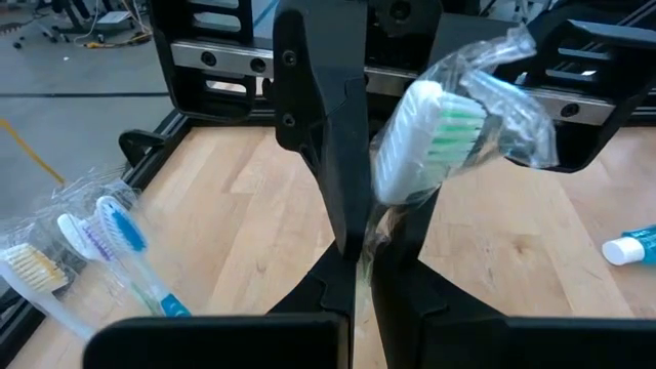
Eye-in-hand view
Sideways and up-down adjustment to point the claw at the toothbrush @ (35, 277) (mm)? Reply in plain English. Move the gripper 157 mm left and 42 mm down.
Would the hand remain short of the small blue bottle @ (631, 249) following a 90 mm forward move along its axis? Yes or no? yes
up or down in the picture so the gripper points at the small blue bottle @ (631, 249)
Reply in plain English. Down from the camera's view.
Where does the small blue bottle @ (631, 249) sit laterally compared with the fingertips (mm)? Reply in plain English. From here, 261 mm right.
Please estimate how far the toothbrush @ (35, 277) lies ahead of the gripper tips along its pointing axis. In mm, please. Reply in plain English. Still 41 mm.
